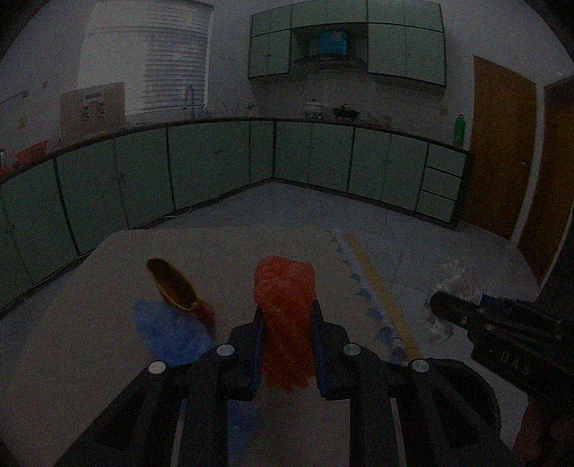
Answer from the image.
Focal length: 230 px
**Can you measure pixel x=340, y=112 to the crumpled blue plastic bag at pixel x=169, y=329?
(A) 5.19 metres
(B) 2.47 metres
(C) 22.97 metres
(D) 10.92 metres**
B

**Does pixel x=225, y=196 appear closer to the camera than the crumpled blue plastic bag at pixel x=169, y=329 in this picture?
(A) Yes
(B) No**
B

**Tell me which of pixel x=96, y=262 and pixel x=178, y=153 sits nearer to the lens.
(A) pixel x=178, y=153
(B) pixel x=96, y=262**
B

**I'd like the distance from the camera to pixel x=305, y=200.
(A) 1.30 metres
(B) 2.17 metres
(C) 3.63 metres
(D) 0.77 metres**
B

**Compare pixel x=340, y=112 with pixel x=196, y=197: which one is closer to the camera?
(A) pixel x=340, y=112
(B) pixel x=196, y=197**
B

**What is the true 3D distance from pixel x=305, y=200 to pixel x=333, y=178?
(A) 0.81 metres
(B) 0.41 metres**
B

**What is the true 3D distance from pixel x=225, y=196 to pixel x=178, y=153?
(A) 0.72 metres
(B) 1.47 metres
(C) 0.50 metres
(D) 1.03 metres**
A

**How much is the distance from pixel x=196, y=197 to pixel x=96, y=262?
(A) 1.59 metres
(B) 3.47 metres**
A

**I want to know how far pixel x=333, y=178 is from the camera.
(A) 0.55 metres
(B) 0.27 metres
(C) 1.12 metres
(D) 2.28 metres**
D

